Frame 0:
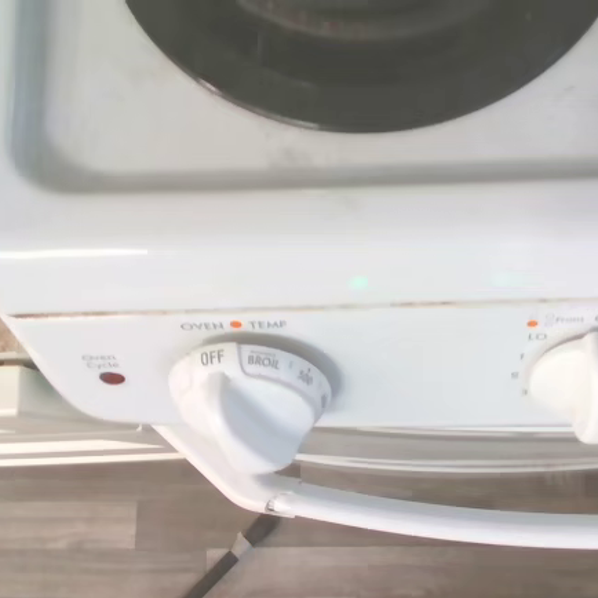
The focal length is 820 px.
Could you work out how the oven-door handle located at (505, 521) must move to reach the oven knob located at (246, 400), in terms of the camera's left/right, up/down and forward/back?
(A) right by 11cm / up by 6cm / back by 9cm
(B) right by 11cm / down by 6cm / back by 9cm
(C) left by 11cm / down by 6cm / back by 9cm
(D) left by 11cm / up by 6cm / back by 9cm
D
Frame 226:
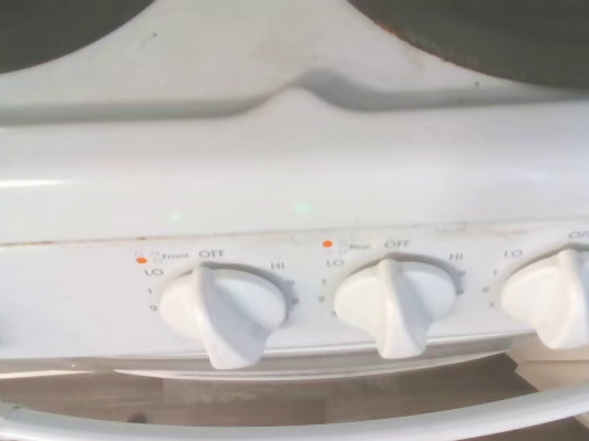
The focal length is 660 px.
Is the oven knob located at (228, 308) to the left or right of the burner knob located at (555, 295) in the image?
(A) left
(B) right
A
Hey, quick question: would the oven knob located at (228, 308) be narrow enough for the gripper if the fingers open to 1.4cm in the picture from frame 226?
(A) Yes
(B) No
B
